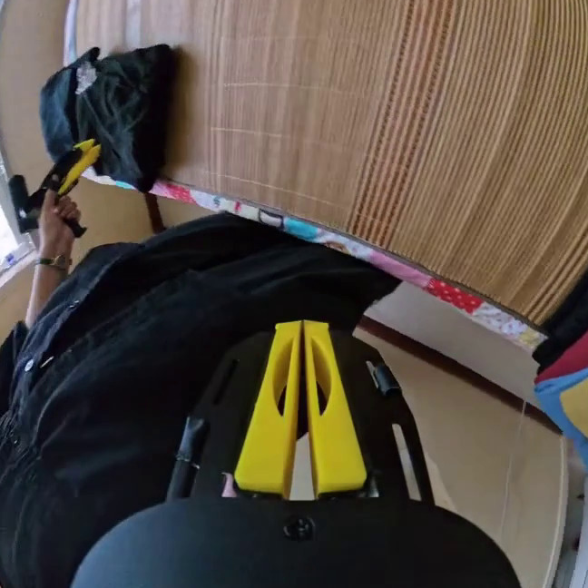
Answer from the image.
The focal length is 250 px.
Measured from the camera, the spot at (428,155) is 10 in away.
The depth of the spot at (494,211) is 10 in.
Of the spot at (425,135) and the spot at (238,405), the shallower in depth is the spot at (238,405).
The distance from the camera to the spot at (256,425) is 3 in.
